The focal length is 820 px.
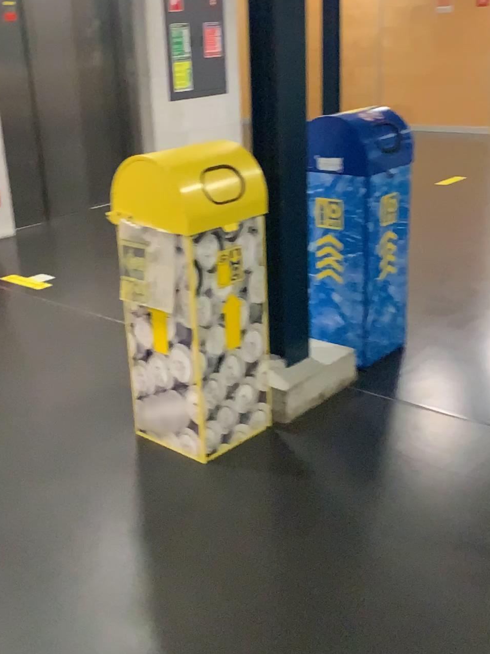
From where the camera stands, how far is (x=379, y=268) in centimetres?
340

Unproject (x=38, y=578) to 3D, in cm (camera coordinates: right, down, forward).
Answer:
(-58, 70, 229)

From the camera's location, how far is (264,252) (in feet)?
10.3

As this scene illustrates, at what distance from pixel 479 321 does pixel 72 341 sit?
6.54ft

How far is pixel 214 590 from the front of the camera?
7.31 feet

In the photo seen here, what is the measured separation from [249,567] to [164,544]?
0.90 feet

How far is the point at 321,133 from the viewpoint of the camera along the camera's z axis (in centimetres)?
338

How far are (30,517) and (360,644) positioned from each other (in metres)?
1.12

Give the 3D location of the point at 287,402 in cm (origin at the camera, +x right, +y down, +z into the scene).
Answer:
(16, 29, 316)

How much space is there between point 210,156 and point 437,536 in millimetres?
1380

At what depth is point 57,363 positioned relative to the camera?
3.73 metres

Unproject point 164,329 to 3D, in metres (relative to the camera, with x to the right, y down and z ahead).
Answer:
(-0.28, 0.01, 2.81)

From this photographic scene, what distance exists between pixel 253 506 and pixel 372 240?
1.34 meters

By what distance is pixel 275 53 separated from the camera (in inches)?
117

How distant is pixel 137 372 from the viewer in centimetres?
295

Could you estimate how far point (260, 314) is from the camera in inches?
118

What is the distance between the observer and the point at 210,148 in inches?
106

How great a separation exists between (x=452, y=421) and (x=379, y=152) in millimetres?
1110
